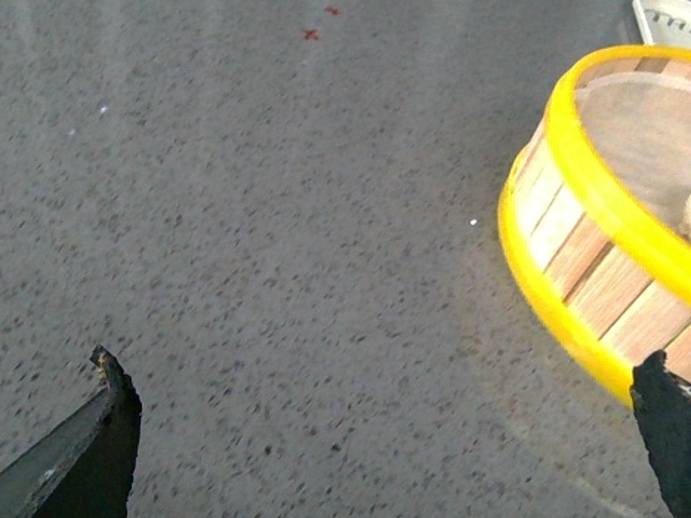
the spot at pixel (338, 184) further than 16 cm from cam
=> Yes.
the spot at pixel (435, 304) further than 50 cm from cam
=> No.
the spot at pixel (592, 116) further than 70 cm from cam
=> No.
